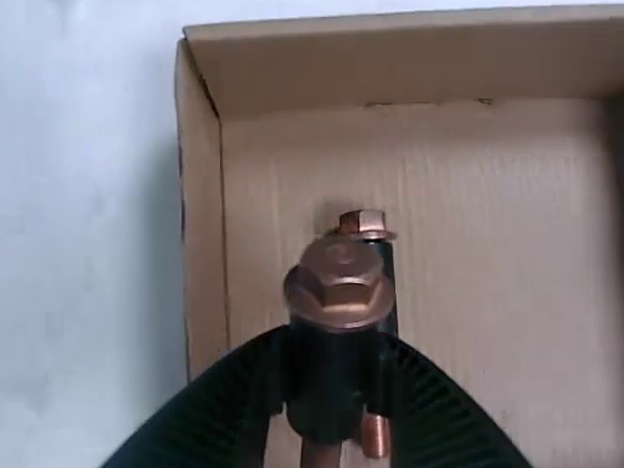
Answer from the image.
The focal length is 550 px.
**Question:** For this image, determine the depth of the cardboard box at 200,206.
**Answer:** Approximately 6.1 inches.

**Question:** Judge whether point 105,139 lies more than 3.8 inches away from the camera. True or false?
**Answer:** True

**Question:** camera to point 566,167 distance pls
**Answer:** The depth is 7.1 inches.

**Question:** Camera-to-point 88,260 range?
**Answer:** Somewhere near 7.1 inches.

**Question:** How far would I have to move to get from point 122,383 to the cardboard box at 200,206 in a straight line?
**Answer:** Around 2.6 inches.

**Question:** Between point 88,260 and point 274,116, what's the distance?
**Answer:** Best guess: 3.0 inches.

